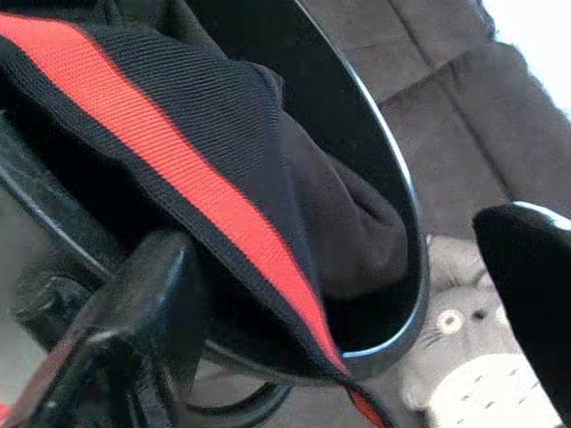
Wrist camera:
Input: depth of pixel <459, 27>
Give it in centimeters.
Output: 89.6 centimeters
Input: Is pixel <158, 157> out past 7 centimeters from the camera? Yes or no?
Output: yes
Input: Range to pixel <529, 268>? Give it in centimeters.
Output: 8.2 centimeters
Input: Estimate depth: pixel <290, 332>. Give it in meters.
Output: 0.108 meters
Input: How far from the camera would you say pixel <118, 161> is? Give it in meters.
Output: 0.087 meters
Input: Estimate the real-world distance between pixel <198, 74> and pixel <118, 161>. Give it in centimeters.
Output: 4.3 centimeters
